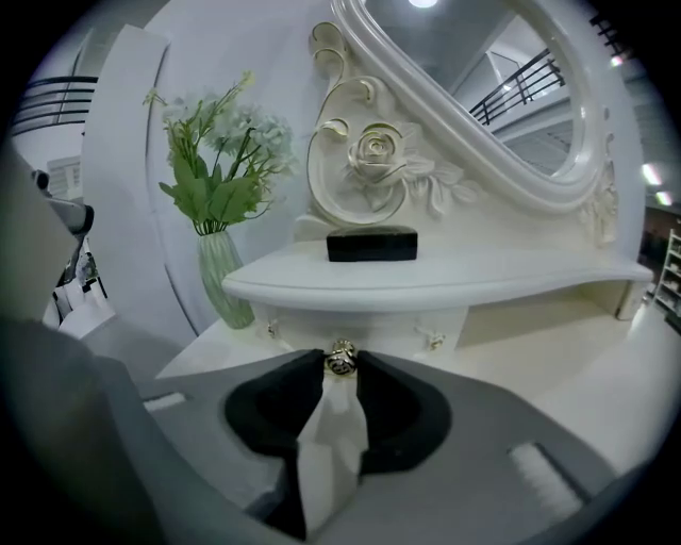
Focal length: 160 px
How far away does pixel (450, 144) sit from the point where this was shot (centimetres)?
13.7
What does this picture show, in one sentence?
It shows a gripper holding a small metallic-looking object in front of an ornate white dressing table with a mirror, a dark box and a vase of flowers.
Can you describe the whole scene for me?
A gripper is holding a small, shiny, ornate object in front of a white vanity with carved rose decoration and a mirror. A dark box sits on the vanity's shelf, and a ribbed green vase of pale flowers stands to the left. Railings and ceiling lights are visible in the background of the large indoor space.
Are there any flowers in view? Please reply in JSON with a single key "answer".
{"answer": "yes"}
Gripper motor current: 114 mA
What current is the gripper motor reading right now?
The gripper motor current is 114 mA.
